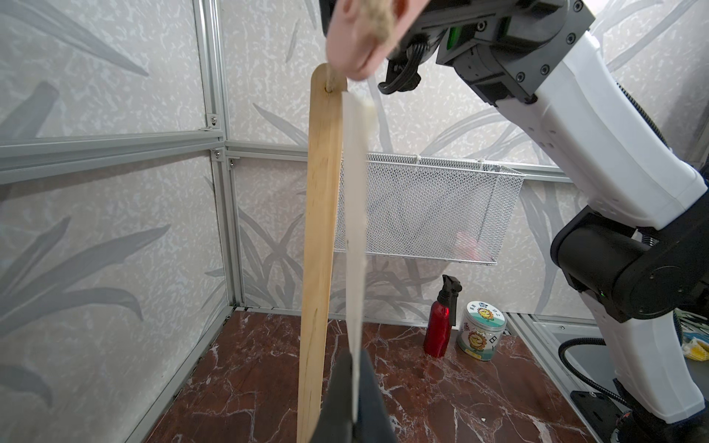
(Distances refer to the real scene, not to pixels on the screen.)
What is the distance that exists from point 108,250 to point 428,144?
0.58 m

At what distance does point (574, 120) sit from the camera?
195 millimetres

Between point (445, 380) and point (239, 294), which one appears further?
point (239, 294)

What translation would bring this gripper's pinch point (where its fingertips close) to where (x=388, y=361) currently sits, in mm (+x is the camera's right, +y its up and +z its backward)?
(74, -226, -424)

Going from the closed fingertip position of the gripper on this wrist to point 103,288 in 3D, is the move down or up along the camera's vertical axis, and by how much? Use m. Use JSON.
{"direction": "down", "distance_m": 0.036}

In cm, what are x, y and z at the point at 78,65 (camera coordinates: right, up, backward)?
(-31.5, 16.6, -28.4)

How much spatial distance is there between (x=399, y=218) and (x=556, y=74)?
1.421 feet

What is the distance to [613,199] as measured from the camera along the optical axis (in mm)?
225

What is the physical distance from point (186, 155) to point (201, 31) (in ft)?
0.72

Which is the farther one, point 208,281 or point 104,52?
point 208,281

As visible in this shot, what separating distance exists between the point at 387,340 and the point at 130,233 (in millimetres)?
516

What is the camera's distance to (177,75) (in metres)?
0.43

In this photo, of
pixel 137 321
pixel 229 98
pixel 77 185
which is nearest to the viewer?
pixel 77 185

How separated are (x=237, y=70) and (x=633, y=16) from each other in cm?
77.4

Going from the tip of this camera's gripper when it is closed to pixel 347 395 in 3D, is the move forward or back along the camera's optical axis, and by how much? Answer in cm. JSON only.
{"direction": "back", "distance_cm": 2.5}

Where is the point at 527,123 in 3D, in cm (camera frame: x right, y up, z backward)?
(15.2, 7.9, -21.7)

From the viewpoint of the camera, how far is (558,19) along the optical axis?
0.16 meters

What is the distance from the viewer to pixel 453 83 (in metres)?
0.51

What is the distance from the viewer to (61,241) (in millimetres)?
281

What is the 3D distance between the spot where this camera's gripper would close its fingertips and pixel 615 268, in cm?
29.4

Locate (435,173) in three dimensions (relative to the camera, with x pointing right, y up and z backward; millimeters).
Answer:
(181, 96, -544)

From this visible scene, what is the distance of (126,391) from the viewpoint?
377 millimetres

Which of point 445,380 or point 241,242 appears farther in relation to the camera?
point 241,242

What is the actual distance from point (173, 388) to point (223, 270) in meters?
0.25

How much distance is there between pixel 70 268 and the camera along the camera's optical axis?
29.1cm

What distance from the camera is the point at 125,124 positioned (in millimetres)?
347

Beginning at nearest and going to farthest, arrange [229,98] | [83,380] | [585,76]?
[585,76] < [83,380] < [229,98]
